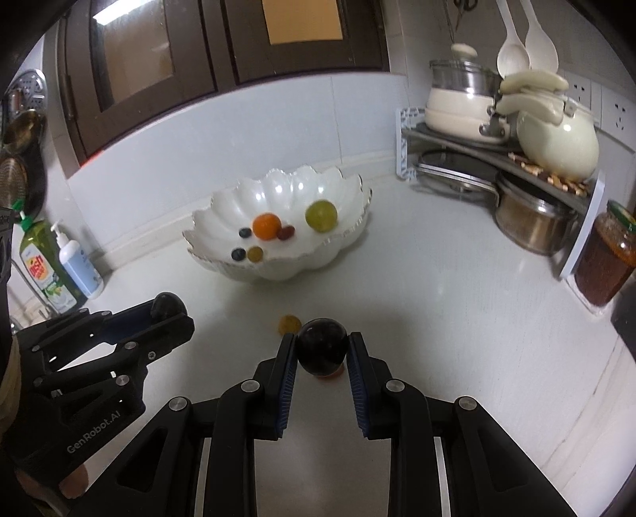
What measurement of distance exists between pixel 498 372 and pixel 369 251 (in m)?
0.233

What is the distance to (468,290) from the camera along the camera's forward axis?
0.265 metres

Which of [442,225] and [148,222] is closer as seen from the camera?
[442,225]

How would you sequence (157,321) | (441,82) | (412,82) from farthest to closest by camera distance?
(412,82)
(441,82)
(157,321)

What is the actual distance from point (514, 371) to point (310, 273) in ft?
0.910

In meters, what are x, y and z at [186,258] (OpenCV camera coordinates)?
(-0.246, -0.028, 0.398)

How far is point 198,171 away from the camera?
0.401 m

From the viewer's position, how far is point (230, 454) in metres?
0.046

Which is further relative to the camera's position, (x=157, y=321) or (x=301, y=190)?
(x=301, y=190)

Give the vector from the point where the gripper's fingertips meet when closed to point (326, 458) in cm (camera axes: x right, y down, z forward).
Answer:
(0.3, 11.5, 3.0)

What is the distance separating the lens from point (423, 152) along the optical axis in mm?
469

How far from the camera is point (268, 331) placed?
0.264 meters

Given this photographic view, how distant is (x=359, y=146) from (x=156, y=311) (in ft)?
1.648

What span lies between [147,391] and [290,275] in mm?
231

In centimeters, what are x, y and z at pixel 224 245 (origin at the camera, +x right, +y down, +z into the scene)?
(-15.8, -4.6, 37.7)

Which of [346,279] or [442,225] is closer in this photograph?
[346,279]

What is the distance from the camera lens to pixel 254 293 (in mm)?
310

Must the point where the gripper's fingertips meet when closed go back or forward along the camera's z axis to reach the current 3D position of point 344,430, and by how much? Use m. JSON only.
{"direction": "forward", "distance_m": 0.048}

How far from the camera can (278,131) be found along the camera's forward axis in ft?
1.339

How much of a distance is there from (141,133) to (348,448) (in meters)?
0.553

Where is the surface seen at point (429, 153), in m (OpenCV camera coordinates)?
(0.246, -0.275, 0.476)

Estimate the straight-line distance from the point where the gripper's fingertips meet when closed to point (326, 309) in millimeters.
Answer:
148

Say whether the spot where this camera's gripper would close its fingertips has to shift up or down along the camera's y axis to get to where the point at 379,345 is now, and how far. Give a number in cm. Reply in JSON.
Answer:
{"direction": "down", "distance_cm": 3.6}

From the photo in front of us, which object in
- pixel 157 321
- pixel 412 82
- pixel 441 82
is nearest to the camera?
pixel 157 321

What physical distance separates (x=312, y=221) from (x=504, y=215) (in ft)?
1.058

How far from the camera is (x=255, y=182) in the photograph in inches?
17.31

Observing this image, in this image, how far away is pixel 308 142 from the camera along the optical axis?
0.442 m
